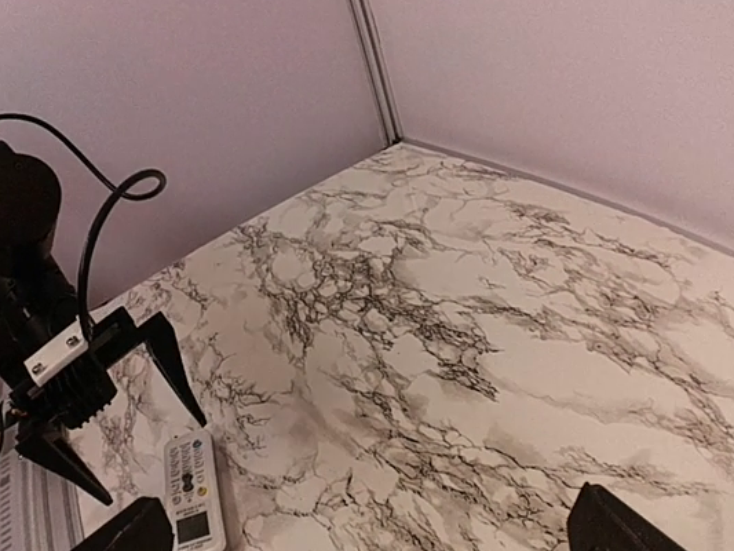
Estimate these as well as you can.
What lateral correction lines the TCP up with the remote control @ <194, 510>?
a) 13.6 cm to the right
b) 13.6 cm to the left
b
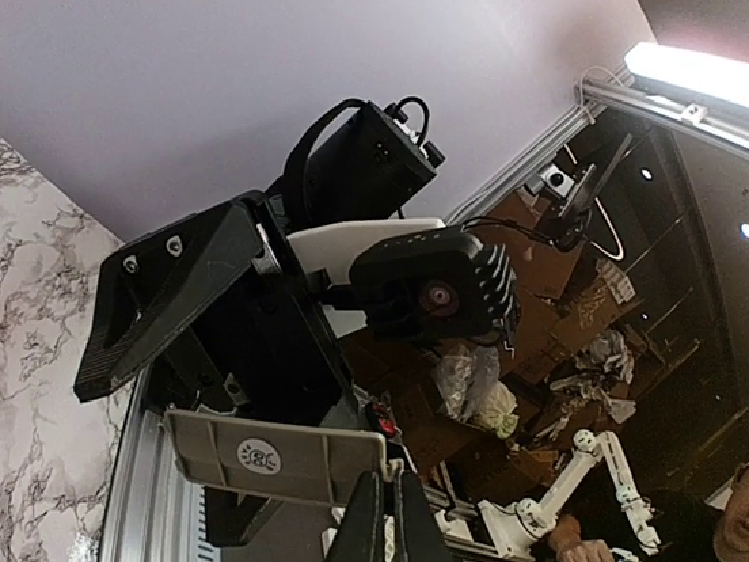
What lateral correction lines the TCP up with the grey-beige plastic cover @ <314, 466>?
1.7 cm to the left
